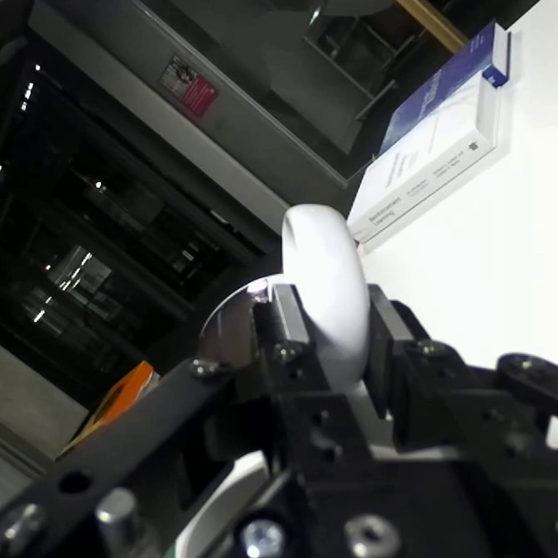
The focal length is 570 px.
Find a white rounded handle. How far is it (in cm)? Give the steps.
Pixel: (324, 269)
Edge pixels: (300, 301), (365, 281)
Apparent size = √((365 − 300)² + (301 − 281)²) = 68 px
Physical size ≈ 1.8 cm
Depth = focal length × physical size ÷ apparent size = 570 × 1.8 ÷ 68 = 15.1 cm
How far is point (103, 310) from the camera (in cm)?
642.7
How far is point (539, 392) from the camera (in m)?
0.111
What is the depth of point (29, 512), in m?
0.084
